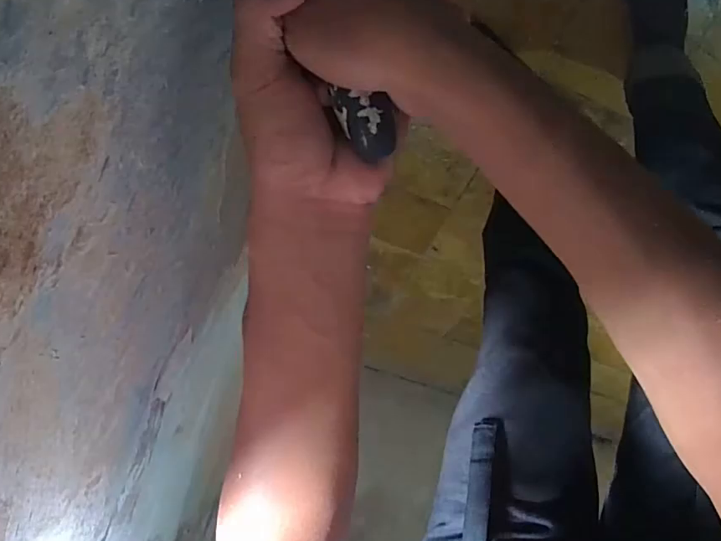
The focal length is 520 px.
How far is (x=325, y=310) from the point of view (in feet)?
0.80

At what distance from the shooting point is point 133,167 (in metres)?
0.23

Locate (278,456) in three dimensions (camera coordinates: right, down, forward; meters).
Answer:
(-0.043, 0.099, 0.260)

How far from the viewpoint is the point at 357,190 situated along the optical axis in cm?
23.2

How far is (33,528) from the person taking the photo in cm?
20.3

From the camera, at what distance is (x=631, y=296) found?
178mm

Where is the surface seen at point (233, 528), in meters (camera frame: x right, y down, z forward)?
(-0.074, 0.154, 0.273)

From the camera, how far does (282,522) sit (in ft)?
0.86

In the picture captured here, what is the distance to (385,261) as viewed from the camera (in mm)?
1348

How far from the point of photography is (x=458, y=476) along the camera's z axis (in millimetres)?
482

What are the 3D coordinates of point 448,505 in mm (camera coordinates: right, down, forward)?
(91, 234, 475)

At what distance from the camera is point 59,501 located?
0.772ft
